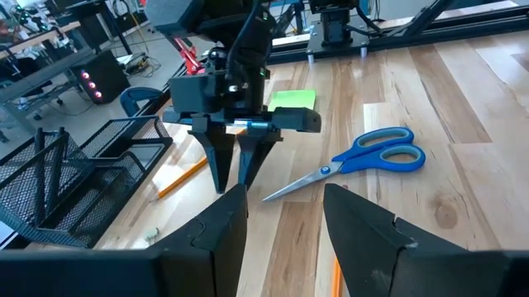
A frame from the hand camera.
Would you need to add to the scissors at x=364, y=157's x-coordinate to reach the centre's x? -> no
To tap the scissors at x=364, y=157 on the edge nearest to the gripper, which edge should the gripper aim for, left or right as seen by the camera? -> left
